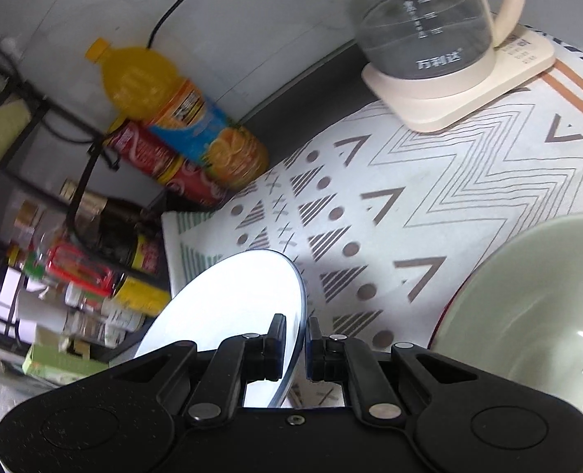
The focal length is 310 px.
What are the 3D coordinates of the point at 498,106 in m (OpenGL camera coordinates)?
(0.209, 0.136, -0.239)

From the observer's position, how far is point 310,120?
15.25 inches

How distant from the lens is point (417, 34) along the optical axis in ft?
0.66

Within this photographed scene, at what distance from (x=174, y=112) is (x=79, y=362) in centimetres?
46.5

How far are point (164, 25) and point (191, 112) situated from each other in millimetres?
133

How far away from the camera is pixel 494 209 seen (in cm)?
20.9

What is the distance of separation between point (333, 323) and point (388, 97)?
0.24 m

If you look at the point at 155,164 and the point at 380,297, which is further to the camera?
the point at 155,164

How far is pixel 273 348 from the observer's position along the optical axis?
0.326ft

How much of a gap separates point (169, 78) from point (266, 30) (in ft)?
0.48

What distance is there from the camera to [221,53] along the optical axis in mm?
346

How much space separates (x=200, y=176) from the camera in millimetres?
412

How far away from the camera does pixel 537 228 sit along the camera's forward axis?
10.1cm

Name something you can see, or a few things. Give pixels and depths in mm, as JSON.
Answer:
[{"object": "patterned cloth", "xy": [443, 192], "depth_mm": 244}]

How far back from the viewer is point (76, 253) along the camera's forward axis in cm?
29.8

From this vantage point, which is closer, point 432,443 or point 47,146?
point 432,443

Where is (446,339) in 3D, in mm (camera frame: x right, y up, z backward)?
(65, -42, -111)

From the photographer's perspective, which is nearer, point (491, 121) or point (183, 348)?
point (183, 348)
